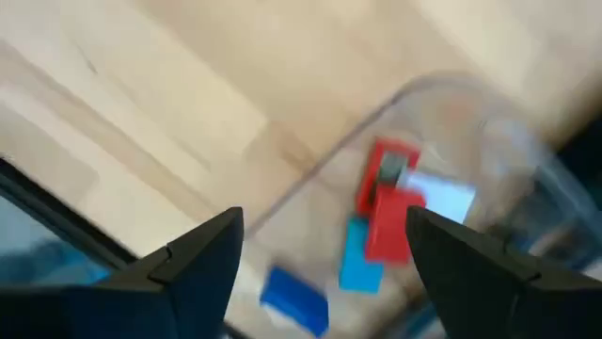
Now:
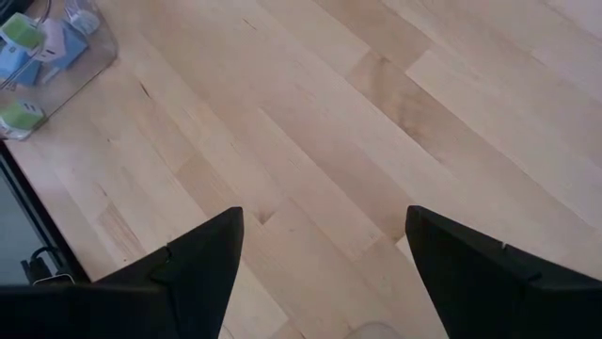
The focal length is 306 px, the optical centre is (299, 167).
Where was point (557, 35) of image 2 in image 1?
out of view
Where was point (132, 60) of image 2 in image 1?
out of view
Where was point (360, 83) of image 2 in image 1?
out of view
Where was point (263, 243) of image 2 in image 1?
[216, 16]
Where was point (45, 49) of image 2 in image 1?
out of view
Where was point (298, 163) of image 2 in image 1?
out of view
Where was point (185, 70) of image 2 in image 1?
out of view
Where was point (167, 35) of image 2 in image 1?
out of view
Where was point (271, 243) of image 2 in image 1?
[227, 15]
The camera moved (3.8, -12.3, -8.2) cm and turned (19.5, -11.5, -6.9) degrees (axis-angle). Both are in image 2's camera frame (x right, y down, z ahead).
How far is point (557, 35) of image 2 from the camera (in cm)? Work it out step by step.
In image 1: out of view, so can't triangulate
Depth ≈ 30.4 cm
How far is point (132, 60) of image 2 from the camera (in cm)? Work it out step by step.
In image 1: out of view, so can't triangulate
Depth ≈ 43.7 cm
